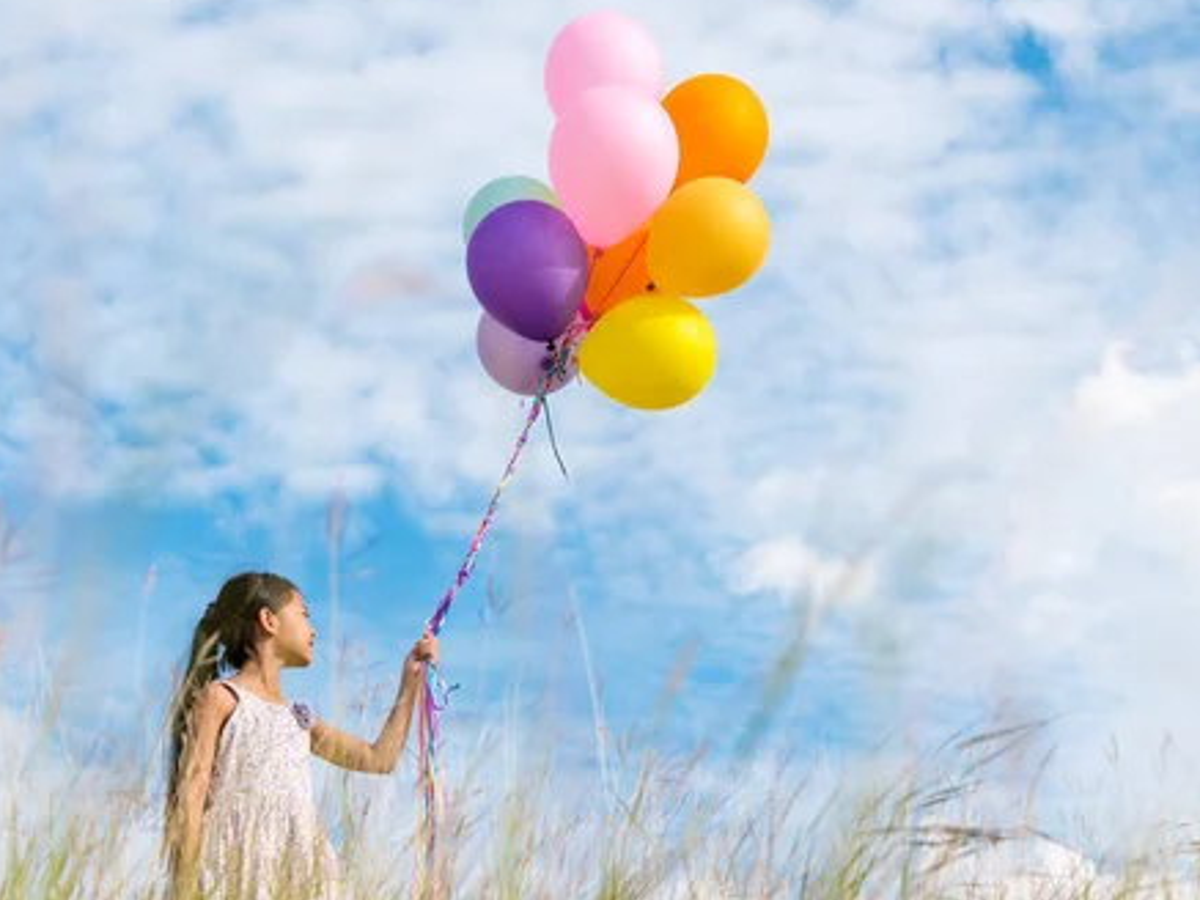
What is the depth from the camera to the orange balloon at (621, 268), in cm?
497.7
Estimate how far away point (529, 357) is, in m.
5.117
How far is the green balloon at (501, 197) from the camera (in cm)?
519.7
